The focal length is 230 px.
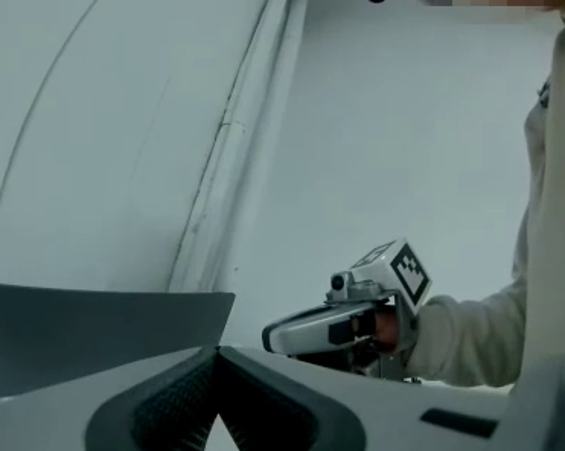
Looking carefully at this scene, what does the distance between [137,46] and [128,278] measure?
0.603m

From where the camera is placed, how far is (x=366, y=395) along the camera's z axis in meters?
0.066

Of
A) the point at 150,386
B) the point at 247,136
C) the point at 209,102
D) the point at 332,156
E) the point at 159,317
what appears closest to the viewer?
the point at 150,386

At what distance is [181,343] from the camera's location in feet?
1.784

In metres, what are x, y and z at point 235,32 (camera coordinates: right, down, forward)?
(-0.127, -0.719, 0.717)

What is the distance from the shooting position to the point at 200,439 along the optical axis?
7.4 cm

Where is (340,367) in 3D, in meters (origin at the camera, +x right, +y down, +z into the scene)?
(0.064, 0.139, 0.212)

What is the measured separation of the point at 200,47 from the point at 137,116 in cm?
33.2

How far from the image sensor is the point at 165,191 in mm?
572

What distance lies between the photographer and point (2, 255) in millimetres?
218

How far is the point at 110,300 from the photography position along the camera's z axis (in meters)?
0.323

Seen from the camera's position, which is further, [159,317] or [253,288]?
[253,288]

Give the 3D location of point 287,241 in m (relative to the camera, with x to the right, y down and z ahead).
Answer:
(0.020, 0.066, 0.968)

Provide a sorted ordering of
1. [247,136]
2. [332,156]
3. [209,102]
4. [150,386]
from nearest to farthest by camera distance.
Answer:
[150,386], [209,102], [247,136], [332,156]

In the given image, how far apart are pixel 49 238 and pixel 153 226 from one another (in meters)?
0.272

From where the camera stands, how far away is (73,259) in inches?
14.19

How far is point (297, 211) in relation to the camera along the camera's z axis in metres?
0.988

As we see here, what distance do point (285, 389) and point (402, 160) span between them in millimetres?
1047

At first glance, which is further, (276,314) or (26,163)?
(276,314)

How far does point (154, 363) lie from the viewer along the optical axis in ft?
0.240

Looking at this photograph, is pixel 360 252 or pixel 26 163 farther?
pixel 360 252

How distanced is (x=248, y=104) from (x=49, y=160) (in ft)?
2.084

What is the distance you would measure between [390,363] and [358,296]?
0.077 meters
